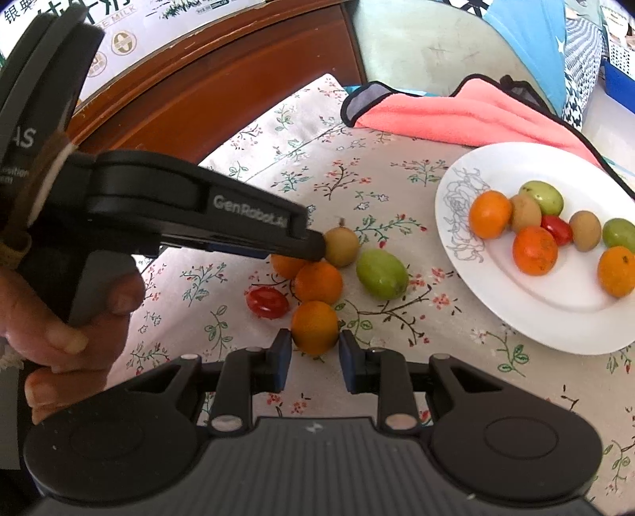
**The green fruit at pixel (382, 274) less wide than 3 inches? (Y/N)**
Y

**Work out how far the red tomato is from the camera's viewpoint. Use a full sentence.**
As far as I can tell, the red tomato is 7.5 inches from the camera.

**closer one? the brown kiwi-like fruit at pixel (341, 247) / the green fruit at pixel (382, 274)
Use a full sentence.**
Out of the brown kiwi-like fruit at pixel (341, 247) and the green fruit at pixel (382, 274), closest to the camera is the green fruit.

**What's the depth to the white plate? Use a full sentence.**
The white plate has a depth from the camera of 4.9 inches.

